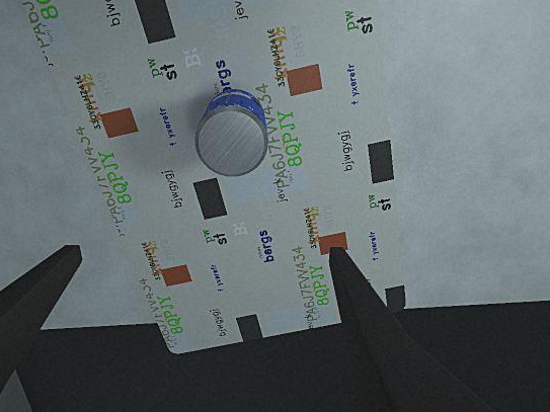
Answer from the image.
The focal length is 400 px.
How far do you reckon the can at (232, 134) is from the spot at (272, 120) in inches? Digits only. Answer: 4.7
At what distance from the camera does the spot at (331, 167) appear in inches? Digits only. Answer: 20.9
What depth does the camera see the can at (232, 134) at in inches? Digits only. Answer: 15.4
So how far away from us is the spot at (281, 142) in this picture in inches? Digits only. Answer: 20.1
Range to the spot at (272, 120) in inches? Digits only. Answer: 19.6
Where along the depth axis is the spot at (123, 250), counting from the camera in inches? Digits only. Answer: 22.4
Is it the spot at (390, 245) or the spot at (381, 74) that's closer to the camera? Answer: spot at (381, 74)
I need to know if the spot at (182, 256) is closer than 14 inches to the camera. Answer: No.
